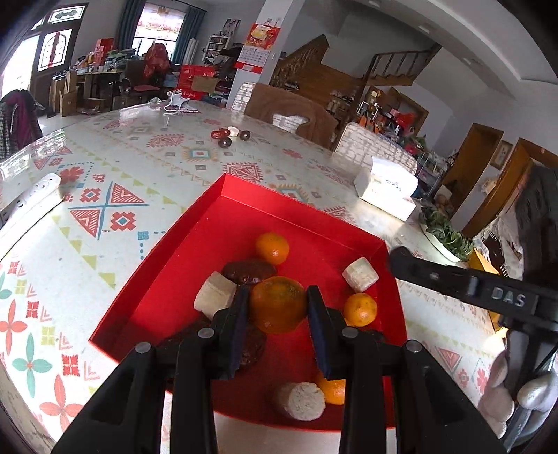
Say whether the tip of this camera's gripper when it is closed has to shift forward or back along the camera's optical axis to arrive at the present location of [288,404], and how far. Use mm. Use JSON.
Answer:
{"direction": "back", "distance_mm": 33}

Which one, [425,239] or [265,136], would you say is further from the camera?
[265,136]

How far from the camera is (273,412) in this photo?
113 mm

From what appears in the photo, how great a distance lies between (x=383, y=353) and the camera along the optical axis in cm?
6.9

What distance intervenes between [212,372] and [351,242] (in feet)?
0.835

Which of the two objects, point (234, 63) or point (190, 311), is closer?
point (190, 311)

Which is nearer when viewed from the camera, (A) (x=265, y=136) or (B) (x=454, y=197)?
(A) (x=265, y=136)

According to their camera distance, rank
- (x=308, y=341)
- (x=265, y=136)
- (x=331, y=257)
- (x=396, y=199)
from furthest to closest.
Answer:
(x=265, y=136)
(x=396, y=199)
(x=331, y=257)
(x=308, y=341)

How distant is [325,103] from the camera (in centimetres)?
314.8

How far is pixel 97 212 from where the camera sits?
181 mm

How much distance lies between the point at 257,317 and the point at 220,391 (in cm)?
6.9

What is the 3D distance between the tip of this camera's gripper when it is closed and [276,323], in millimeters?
26

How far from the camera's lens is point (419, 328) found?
224 millimetres

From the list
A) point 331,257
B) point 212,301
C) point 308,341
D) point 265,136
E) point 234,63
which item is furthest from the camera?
point 234,63

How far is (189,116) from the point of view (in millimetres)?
516

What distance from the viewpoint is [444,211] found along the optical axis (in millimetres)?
2751

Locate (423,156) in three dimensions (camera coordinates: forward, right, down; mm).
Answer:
(3136, 2716, -1464)

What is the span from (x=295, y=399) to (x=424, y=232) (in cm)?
53.1

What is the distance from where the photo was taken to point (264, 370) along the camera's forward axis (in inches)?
5.41

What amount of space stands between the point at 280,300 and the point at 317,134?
908mm

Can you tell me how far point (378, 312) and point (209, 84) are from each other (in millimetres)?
2835

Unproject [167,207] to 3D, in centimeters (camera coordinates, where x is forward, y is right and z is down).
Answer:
(23.0, -13.2, -3.4)

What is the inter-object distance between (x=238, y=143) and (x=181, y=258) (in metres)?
0.353

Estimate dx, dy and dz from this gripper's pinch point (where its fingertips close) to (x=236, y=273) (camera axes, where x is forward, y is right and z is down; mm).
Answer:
(40, -34, -4)

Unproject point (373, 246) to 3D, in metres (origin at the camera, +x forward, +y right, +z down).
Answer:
(0.280, 0.133, 0.015)

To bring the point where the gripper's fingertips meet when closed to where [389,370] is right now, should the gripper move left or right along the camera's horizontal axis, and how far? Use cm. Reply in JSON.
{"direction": "right", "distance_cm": 4.3}

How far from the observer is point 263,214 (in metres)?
0.276
